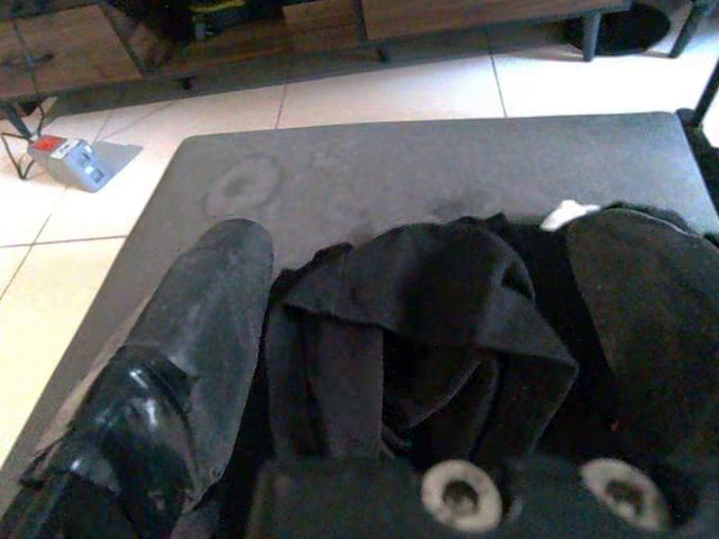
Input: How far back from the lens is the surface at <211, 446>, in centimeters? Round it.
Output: 7 cm
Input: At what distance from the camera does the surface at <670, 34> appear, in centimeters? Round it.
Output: 108 cm
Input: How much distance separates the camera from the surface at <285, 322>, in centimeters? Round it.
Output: 24 cm
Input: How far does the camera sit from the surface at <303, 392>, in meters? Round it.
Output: 0.22 m
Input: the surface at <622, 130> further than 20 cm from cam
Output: yep
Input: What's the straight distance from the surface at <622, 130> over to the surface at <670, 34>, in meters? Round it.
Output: 0.90 m
